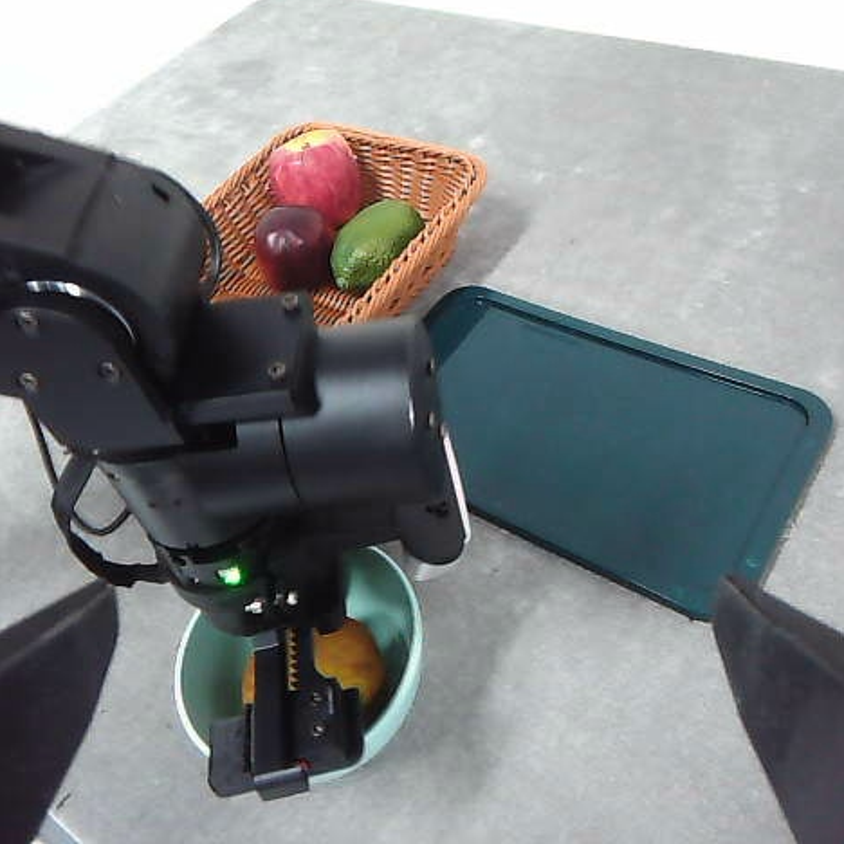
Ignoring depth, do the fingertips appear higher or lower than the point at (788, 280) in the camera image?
The fingertips are lower in the camera image.
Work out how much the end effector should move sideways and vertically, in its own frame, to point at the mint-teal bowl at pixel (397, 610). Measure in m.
To center the mint-teal bowl at pixel (397, 610) on the tool axis, the gripper moves 0.009 metres to the left and 0.168 metres down.
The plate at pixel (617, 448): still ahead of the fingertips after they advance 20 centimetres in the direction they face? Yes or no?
Yes.
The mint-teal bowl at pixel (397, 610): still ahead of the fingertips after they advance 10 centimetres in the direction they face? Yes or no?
Yes.
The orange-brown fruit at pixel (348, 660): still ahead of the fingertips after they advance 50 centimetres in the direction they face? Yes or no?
No.
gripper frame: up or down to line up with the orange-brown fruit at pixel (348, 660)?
In the gripper's frame, pointing straight at the orange-brown fruit at pixel (348, 660) requires the gripper to move down.
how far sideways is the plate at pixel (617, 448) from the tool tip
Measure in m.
To line the gripper up with the plate at pixel (617, 448), it needs to move 0.120 metres to the right.
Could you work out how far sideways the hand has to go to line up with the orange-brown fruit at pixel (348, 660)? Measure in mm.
The lateral shift required before the jaws line up with the orange-brown fruit at pixel (348, 660) is 32 millimetres to the left.
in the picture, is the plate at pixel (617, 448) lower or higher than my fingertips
The plate at pixel (617, 448) is higher in the picture.
